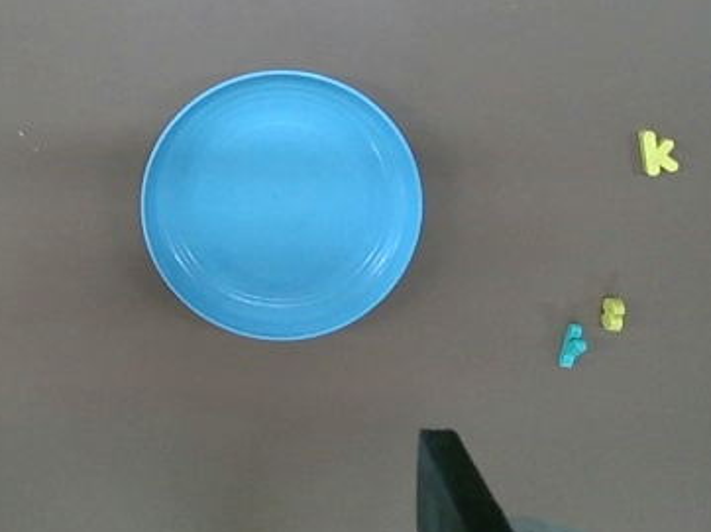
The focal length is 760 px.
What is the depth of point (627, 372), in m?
0.581
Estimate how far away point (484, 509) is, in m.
0.117
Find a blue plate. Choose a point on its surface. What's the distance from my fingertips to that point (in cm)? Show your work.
Where the fingertips would meet: at (196, 447), depth ~ 16.4 cm
Blue plate: at (283, 181), depth ~ 55.0 cm
Ahead = object depth - fingertip depth = 55.0 - 16.4 = 38.6 cm
Right of the fingertips ~ 3.9 cm
Down from the fingertips ~ -4.6 cm
Straight-line distance = sqrt(ahead**2 + right**2 + down**2) = sqrt(38.6**2 + 3.9**2 + (-4.6)**2) = 39.1 cm
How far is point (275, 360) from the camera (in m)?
0.587
